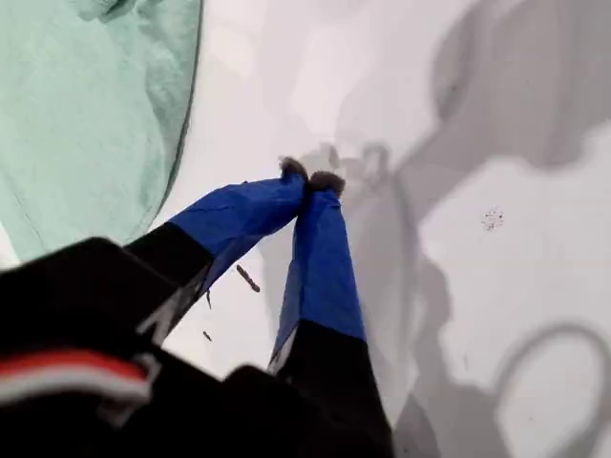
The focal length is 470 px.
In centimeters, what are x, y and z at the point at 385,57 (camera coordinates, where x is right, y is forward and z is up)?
(3.3, 18.9, 6.9)

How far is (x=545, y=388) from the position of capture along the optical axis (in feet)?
0.615

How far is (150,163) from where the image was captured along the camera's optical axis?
0.907ft

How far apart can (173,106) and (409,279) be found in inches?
6.06

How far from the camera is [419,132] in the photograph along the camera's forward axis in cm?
19.0

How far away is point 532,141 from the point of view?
0.171 m

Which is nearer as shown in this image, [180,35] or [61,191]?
[180,35]

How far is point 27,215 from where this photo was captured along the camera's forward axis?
14.80 inches

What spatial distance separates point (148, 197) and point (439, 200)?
0.178 meters

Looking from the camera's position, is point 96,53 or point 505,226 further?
point 96,53

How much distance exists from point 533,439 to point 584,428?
2.1cm

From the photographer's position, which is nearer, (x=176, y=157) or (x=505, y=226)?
(x=505, y=226)

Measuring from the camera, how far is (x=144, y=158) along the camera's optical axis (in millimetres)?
278

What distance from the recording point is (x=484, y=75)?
17.4 centimetres

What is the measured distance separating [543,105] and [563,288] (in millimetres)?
68

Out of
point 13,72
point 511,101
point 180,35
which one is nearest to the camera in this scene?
point 511,101

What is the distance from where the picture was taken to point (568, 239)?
0.172 m

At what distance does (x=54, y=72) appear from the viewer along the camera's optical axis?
0.306m

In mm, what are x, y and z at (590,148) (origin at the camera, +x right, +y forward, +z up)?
(99, 162, 28)

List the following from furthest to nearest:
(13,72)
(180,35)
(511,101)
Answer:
(13,72), (180,35), (511,101)

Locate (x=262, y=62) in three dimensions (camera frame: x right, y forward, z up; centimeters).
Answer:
(-1.9, 22.0, 7.8)

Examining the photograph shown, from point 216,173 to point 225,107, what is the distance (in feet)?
0.117

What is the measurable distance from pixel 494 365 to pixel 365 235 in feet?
0.252
